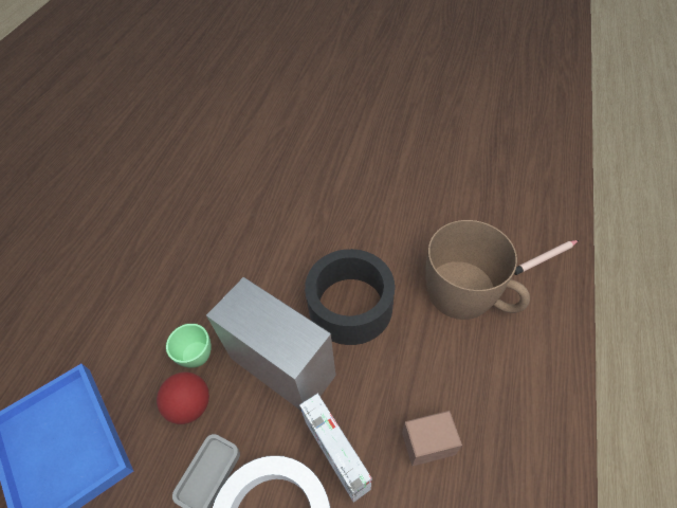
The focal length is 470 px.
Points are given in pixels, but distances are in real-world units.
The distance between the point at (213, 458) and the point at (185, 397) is 6.9 cm.
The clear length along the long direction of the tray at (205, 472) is 6.1 cm.
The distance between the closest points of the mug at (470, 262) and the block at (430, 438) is 11.4 cm.
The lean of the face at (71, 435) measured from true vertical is 90 degrees.
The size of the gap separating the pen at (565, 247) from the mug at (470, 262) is 3.1 cm.
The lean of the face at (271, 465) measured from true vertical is 90 degrees.
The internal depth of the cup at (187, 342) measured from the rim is 3.1 cm.
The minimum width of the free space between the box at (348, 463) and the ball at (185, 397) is 10.0 cm.
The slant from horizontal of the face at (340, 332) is 90 degrees.
